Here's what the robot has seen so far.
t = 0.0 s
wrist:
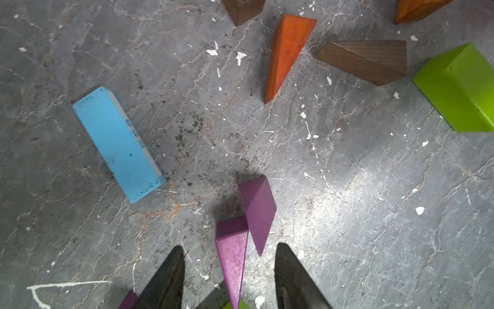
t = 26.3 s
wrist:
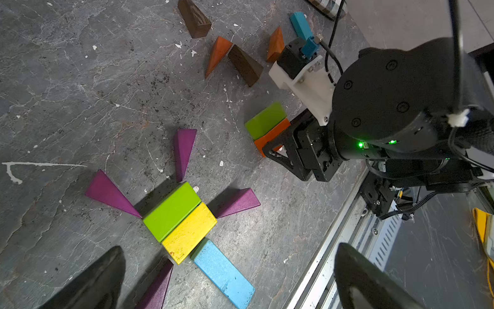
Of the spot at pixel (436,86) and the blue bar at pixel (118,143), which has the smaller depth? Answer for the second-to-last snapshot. The blue bar at pixel (118,143).
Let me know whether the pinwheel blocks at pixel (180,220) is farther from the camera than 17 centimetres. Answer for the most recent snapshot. Yes.
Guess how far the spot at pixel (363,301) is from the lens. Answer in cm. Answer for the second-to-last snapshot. 20.2 centimetres.
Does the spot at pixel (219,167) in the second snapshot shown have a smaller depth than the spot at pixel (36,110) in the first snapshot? No.
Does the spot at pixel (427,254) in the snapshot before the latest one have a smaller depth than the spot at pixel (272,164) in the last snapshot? Yes.
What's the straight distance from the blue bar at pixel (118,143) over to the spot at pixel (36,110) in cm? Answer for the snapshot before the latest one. 8.1 centimetres.
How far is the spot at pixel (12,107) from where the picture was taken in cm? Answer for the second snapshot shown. 19.7 centimetres.
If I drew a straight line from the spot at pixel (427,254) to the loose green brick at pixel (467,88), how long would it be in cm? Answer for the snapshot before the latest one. 13.4 centimetres.
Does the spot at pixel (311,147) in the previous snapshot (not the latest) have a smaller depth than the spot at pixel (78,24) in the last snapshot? Yes.
